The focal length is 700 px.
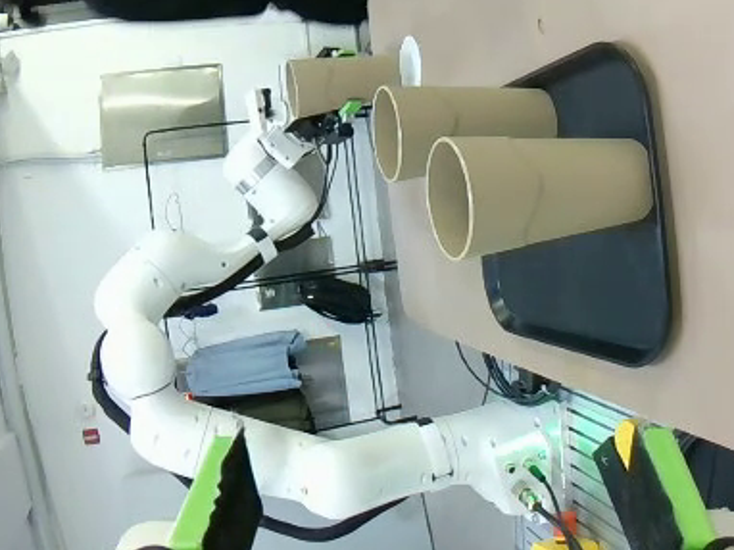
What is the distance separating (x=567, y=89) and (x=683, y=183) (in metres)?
0.169

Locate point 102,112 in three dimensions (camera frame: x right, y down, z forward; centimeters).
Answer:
(-167.2, -100.2, 409.9)

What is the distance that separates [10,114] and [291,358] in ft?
7.830

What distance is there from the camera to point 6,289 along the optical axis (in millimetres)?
4003

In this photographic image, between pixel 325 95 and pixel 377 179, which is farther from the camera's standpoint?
pixel 377 179

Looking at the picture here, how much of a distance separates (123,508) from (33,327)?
1.286 m

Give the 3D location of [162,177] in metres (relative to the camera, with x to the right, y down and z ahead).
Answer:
(-1.279, -0.595, 4.198)

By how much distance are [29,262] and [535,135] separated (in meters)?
4.112

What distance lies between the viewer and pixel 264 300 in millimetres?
4300

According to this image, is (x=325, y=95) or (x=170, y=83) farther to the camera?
(x=170, y=83)

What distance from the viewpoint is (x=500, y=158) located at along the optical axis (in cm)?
45.0

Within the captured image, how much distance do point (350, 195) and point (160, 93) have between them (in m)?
1.388

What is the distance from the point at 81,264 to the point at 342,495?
364.3 centimetres

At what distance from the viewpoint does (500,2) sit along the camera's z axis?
69.0 centimetres

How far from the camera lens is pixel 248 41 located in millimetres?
4304

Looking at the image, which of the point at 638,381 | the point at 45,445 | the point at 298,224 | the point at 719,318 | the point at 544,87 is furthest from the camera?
the point at 45,445

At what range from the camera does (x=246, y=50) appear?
4298mm

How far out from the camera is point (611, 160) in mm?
477

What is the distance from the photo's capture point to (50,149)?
4.044m

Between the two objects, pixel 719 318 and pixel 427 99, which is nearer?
pixel 719 318

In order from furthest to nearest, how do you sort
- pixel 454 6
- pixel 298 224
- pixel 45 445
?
pixel 45 445
pixel 298 224
pixel 454 6

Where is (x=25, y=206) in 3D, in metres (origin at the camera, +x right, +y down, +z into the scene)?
(-2.148, -0.413, 4.020)

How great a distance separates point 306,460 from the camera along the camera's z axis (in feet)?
3.071
